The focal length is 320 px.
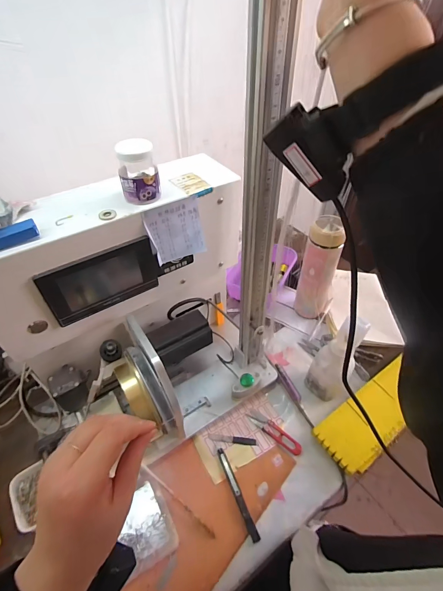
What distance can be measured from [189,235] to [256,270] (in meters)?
0.102

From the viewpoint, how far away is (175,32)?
54.5 cm

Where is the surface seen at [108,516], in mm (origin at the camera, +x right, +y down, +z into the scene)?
(-86, 169, 242)

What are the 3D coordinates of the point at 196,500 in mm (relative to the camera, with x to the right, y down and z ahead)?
(-36, 294, 455)

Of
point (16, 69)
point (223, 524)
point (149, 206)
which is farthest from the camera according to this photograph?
point (16, 69)

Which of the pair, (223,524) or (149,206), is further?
(223,524)

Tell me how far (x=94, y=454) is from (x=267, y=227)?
0.979 feet

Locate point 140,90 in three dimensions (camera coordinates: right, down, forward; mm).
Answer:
(-145, -369, 570)

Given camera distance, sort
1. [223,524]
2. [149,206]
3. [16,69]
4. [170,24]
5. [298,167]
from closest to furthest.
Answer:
[298,167]
[149,206]
[223,524]
[16,69]
[170,24]

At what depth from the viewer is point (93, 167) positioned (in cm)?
59.3

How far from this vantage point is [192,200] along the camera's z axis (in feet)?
1.326

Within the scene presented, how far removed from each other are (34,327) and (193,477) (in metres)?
0.313

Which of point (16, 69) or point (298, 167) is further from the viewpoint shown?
point (16, 69)

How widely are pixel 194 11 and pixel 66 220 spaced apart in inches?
17.92

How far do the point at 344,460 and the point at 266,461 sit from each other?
0.382 ft

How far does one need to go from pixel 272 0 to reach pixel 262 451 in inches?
21.39

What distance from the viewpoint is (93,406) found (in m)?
0.514

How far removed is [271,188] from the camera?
1.163 feet

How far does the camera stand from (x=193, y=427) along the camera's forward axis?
512 millimetres

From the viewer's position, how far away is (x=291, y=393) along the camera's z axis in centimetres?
56.9

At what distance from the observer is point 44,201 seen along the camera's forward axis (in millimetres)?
381

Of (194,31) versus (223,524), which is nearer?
(223,524)

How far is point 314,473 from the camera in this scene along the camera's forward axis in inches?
19.10
